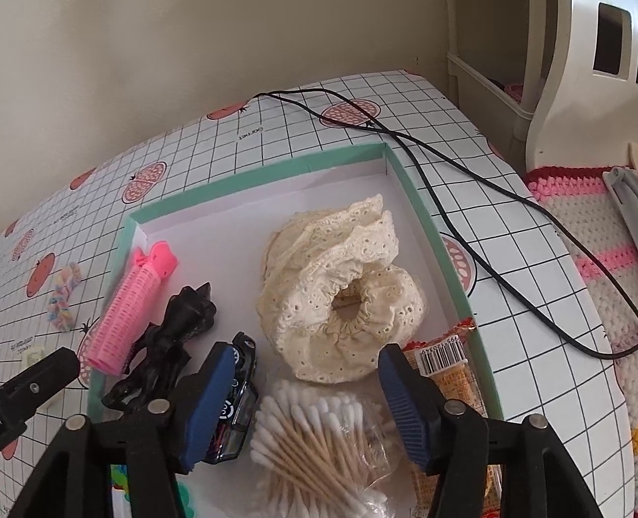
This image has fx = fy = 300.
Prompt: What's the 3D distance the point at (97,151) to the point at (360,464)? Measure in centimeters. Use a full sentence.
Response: The segment joining the point at (97,151) and the point at (360,464) has a length of 60.8 cm.

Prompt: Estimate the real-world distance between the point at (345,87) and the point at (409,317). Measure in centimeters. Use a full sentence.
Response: The actual distance between the point at (345,87) and the point at (409,317) is close to 32.7 cm.

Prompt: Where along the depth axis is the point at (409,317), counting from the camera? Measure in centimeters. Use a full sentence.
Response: The z-distance from the camera to the point at (409,317) is 13.8 cm.

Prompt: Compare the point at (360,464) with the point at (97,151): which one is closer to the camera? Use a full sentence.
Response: In this photo, of the point at (360,464) and the point at (97,151), the one closer to the camera is the point at (360,464).

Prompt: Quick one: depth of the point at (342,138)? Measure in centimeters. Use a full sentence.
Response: The point at (342,138) sits 27.8 cm from the camera.

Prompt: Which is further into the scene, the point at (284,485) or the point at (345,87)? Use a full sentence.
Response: Out of the point at (284,485) and the point at (345,87), the one further from the camera is the point at (345,87).

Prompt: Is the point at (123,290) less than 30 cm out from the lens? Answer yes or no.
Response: yes

